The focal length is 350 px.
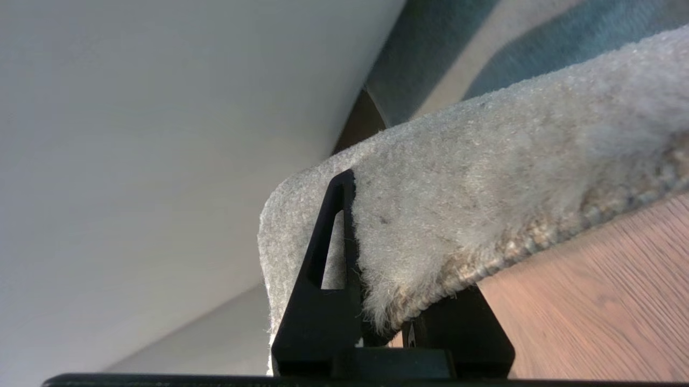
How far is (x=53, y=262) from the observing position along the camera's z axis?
0.726 feet

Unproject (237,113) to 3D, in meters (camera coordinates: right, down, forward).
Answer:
(-0.061, -0.047, 0.194)

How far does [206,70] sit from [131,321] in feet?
1.334

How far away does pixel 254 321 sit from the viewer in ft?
2.256

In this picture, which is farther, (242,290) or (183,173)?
(242,290)

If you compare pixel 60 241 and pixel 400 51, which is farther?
pixel 400 51

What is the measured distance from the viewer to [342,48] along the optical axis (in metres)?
0.194

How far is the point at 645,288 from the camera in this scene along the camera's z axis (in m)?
0.280

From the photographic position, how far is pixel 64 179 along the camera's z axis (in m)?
0.166

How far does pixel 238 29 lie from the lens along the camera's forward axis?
14.5 cm

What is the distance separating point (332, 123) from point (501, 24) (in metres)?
0.172

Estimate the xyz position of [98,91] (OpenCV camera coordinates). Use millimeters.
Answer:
(-98, -42, 135)

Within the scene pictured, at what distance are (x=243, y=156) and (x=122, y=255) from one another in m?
0.129

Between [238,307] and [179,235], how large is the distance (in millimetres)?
446

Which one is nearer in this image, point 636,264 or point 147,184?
point 147,184

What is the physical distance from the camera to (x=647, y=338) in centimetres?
29.4

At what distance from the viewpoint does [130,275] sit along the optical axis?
0.308m

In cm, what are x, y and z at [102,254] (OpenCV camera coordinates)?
(-17.5, 4.2, 24.8)

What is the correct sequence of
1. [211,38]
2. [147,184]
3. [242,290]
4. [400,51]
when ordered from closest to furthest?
[211,38]
[147,184]
[400,51]
[242,290]

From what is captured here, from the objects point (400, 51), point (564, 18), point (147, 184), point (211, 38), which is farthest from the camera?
point (400, 51)

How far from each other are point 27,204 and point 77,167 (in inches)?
1.26

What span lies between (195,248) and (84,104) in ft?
0.738

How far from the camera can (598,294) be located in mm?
315
